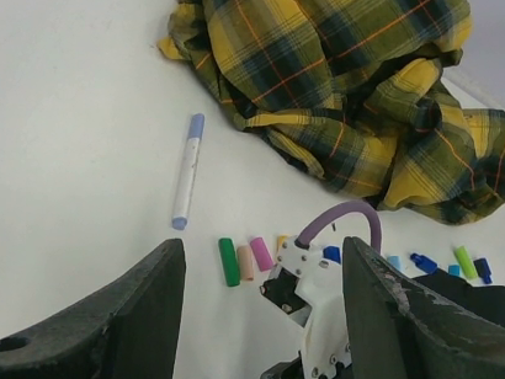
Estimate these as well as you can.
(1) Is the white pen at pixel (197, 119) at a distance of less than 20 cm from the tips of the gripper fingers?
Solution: Nope.
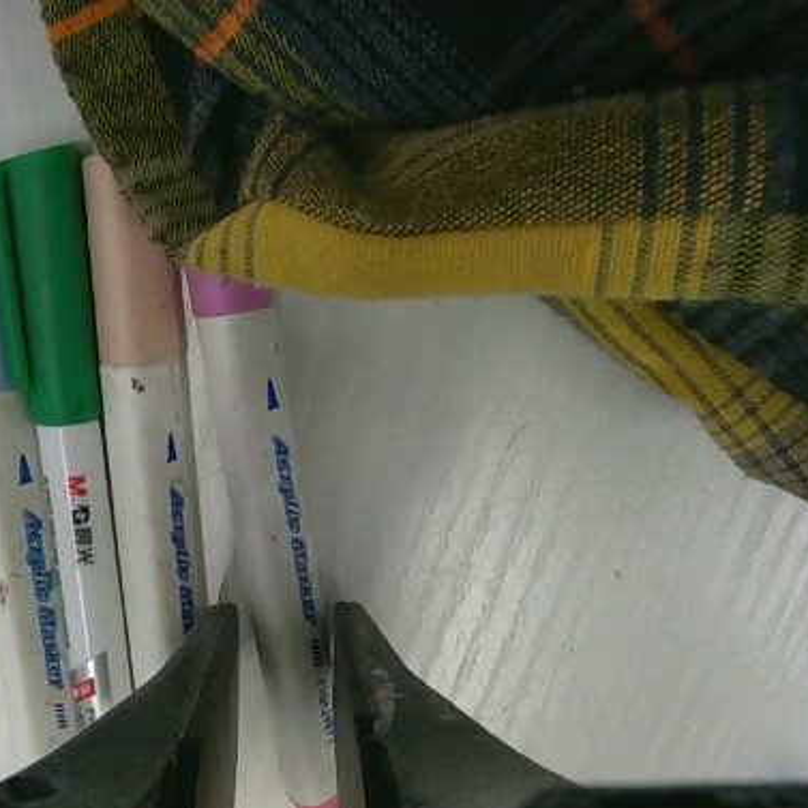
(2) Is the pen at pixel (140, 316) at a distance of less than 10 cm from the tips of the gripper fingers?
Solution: Yep.
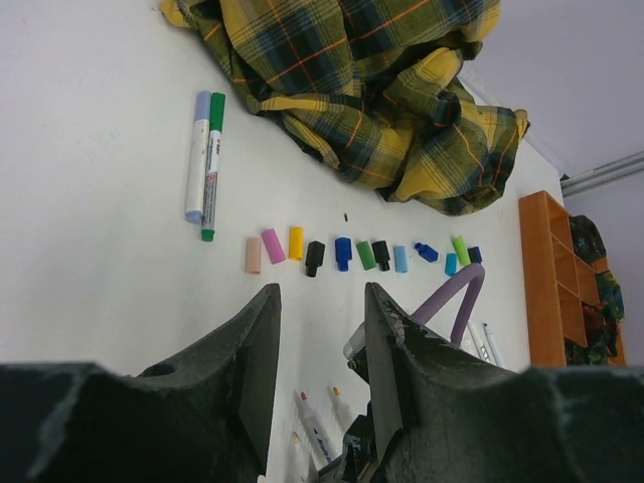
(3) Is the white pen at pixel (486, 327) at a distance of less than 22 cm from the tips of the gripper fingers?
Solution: Nope.
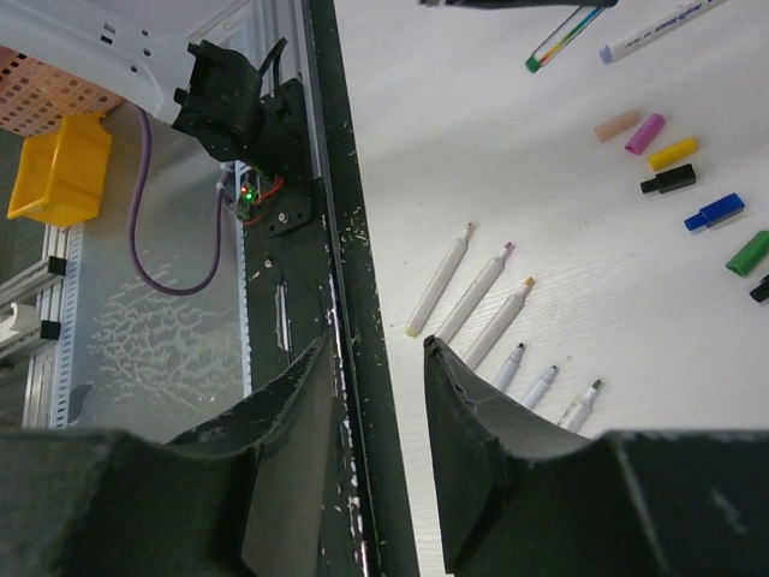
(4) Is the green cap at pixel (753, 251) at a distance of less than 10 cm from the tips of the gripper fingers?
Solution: Nope.
